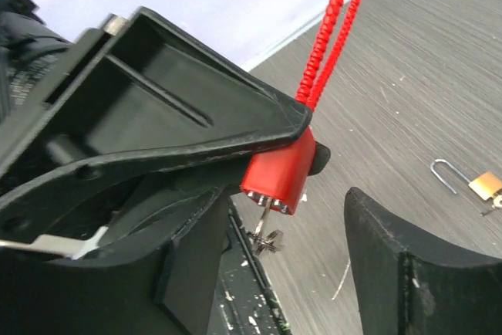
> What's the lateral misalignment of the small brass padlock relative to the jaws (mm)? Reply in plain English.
Something like 234 millimeters right.
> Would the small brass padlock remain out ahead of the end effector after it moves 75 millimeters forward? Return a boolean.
true
